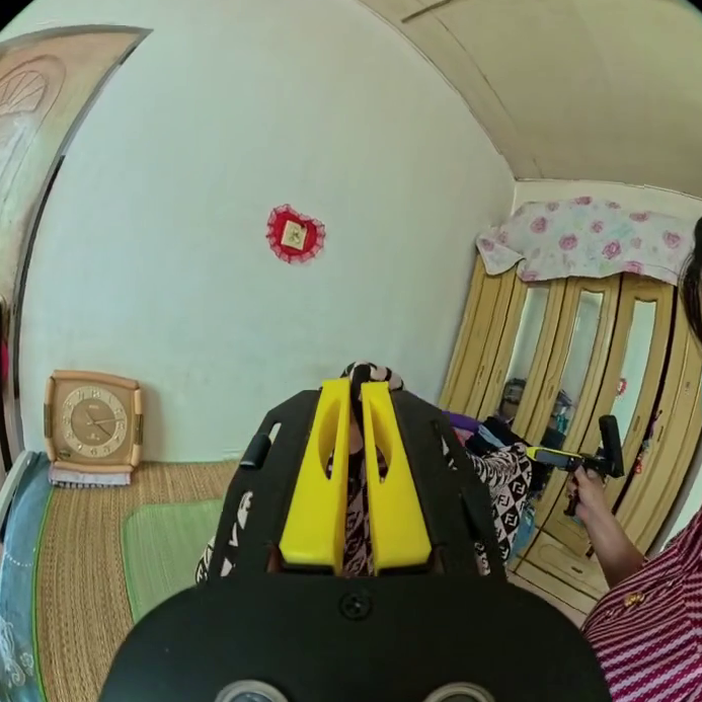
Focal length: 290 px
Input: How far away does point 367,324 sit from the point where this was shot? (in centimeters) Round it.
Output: approx. 174 cm
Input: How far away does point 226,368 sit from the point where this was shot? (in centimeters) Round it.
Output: approx. 126 cm
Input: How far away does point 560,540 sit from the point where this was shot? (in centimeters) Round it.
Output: approx. 145 cm
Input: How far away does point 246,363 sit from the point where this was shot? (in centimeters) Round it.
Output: approx. 132 cm
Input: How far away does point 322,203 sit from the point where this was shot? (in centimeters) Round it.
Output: approx. 142 cm
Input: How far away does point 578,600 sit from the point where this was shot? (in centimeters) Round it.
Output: approx. 117 cm
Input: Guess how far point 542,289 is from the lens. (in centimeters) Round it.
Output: approx. 197 cm
